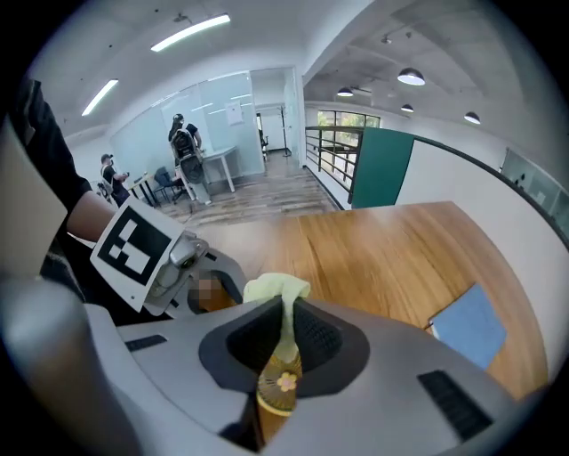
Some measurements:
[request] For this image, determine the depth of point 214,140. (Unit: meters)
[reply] Roughly 2.510 m
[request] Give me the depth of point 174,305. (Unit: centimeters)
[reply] Roughly 11.2 cm
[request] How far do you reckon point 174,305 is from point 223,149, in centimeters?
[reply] Roughly 325.7 cm
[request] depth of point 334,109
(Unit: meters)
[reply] Roughly 3.664 m
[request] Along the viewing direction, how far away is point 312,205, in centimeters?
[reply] Roughly 195.5 cm
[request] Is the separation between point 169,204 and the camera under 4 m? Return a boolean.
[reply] True
